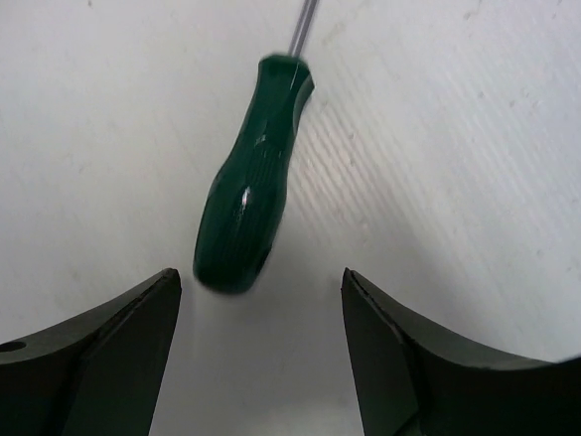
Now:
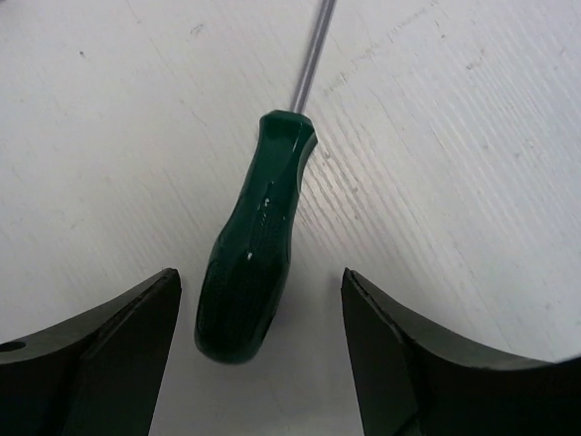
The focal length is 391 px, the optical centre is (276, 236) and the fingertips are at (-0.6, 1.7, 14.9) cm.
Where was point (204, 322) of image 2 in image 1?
[201, 254]
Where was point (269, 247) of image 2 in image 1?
[265, 181]
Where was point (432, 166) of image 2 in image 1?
[427, 114]
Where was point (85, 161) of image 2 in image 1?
[93, 108]
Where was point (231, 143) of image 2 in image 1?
[232, 91]
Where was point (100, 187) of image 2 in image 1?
[106, 134]
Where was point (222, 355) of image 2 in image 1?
[220, 285]
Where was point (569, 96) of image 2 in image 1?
[567, 45]
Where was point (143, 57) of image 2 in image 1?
[148, 5]
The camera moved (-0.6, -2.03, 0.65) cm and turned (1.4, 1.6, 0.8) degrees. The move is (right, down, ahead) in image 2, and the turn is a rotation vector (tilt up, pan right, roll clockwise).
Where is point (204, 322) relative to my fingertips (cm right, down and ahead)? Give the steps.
In image 1: (201, 254)
Lens distortion: small
Corrected for the turn = (201, 254) rotated by (-1.4, -1.6, -0.8) degrees = (190, 265)
Parallax in y = 265 − 322 = -57 px
Pixels from centre = 265 − 236 = 29 px
Depth = (focal length × move down − pixels from centre × move ahead) ÷ parallax = (391 × (-2.03) − 29 × 0.65) ÷ (-57) = (-793.73 − 18.85) ÷ (-57) = -812.58 ÷ (-57) = 14.3 cm
Right of the camera = (x − centre x) × depth ÷ focal length = (204 − 276) × 14.3 ÷ 391 = -2.6 cm
Down from the camera = (y − centre y) × depth ÷ focal length = (322 − 236) × 14.3 ÷ 391 = 3.1 cm
Offset = (right, down, depth) − fingertips = (-2.6, 3.1, 14.3) − (-0.6, 1.7, 14.9) = (-2.0, 1.4, -0.6) cm
If I closed now, would that point be between the fingertips? maybe
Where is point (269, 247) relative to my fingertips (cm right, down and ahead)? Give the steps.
In image 1: (265, 181)
Lens distortion: small
Corrected for the turn = (265, 181) rotated by (-1.4, -1.6, -0.8) degrees = (253, 191)
Parallax in y = 191 − 247 = -56 px
Pixels from centre = 191 − 236 = -45 px
Depth = (focal length × move down − pixels from centre × move ahead) ÷ parallax = (391 × (-2.03) − (-45) × 0.65) ÷ (-56) = (-793.73 − (-29.25)) ÷ (-56) = -764.48 ÷ (-56) = 13.7 cm
Right of the camera = (x − centre x) × depth ÷ focal length = (269 − 276) × 13.7 ÷ 391 = -0.2 cm
Down from the camera = (y − centre y) × depth ÷ focal length = (247 − 236) × 13.7 ÷ 391 = 0.4 cm
Offset = (right, down, depth) − fingertips = (-0.2, 0.4, 13.7) − (-0.6, 1.7, 14.9) = (0.4, -1.3, -1.2) cm
If I closed now, would that point be between the fingertips? maybe
